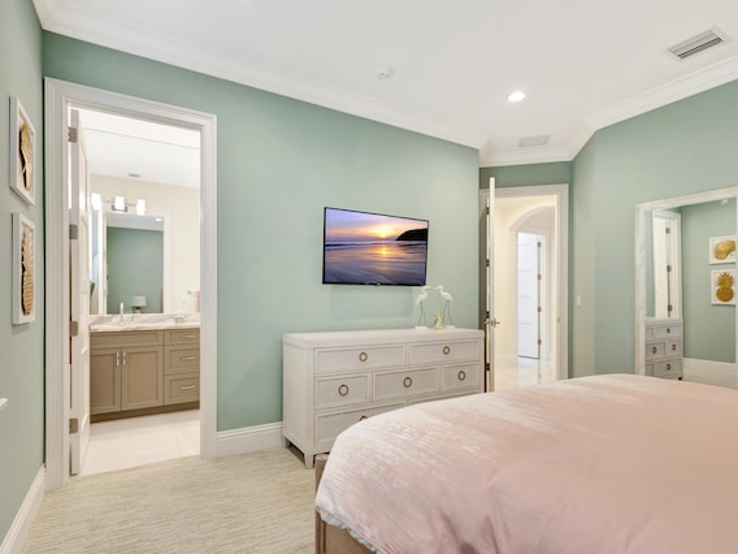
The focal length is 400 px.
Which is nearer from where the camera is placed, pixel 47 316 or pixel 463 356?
pixel 47 316

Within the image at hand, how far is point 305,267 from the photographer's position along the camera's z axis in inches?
125

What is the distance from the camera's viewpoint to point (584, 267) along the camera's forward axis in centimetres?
420

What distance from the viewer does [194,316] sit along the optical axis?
4438 millimetres

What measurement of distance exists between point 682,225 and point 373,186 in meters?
2.50

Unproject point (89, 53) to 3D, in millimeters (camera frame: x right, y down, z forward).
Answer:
(-1735, -1379, 2425)

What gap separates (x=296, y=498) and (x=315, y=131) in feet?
8.59

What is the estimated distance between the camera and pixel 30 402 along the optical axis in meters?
1.98

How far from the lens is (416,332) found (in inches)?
128

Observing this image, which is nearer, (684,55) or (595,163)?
(684,55)

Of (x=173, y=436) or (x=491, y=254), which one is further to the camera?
(x=491, y=254)

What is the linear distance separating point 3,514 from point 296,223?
2282 millimetres

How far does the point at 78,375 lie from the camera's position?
254cm

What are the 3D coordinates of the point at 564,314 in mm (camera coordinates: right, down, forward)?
(2129, 404, 4481)

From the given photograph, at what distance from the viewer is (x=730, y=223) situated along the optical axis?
2987 millimetres

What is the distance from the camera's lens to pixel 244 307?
2.90 meters

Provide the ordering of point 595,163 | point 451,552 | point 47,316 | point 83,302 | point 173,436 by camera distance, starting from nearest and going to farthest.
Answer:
point 451,552
point 47,316
point 83,302
point 173,436
point 595,163

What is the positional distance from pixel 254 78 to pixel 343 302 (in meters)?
1.85

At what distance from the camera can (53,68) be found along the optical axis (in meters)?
2.33

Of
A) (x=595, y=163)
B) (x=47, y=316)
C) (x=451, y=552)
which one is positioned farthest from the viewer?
(x=595, y=163)

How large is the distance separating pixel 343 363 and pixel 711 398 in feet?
6.27

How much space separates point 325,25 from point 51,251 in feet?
7.00

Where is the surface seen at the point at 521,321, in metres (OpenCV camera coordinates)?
(2.78, 0.82, 7.48)
